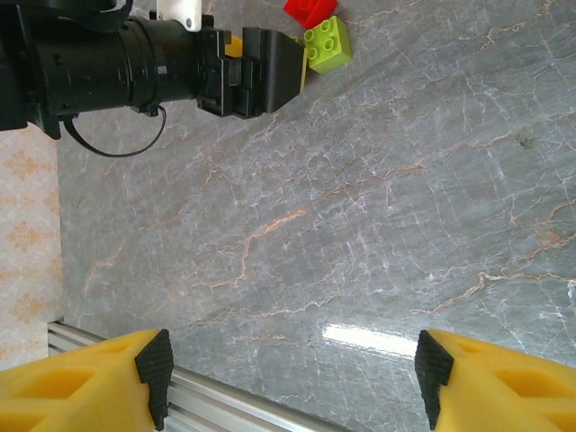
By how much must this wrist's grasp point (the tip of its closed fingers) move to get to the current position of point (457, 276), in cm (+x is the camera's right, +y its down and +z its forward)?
(11.7, 1.0, 15.4)

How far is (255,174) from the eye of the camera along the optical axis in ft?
1.182

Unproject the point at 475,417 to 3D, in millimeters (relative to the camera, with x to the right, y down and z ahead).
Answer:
(34, 38, 65)

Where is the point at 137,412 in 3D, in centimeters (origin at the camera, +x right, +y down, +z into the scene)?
(-3.3, 4.3, 7.5)

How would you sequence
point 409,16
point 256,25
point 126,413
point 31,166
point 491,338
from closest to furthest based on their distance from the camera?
point 126,413 < point 491,338 < point 409,16 < point 256,25 < point 31,166

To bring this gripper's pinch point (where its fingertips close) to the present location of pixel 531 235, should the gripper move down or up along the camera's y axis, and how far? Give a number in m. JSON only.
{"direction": "up", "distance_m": 0.021}

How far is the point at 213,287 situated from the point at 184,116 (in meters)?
0.208

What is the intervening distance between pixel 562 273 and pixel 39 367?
0.258 metres

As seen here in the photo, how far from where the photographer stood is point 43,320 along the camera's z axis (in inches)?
27.81

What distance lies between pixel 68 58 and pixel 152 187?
0.939 feet

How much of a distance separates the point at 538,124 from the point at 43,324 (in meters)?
0.866

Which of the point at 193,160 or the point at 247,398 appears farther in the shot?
the point at 193,160

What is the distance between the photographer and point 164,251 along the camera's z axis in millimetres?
461

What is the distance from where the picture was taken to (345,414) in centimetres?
30.5

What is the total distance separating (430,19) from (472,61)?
0.153ft

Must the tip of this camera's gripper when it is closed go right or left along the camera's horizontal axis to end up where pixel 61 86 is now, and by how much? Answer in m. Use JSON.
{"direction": "left", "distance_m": 0.133}

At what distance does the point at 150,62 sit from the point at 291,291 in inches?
8.82

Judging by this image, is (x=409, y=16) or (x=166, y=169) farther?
(x=166, y=169)

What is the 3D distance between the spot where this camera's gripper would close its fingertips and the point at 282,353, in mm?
273

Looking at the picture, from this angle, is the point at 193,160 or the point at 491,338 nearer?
the point at 491,338

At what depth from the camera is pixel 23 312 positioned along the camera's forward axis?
68.0 cm

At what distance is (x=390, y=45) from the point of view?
0.893ft

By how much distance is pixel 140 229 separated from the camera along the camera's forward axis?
0.494 m

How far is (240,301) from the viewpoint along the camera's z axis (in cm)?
37.8

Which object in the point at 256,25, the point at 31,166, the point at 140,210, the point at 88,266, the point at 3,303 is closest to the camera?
the point at 256,25

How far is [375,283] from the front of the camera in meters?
0.285

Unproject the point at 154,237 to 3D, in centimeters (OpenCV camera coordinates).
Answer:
(-18.6, 3.3, 47.5)
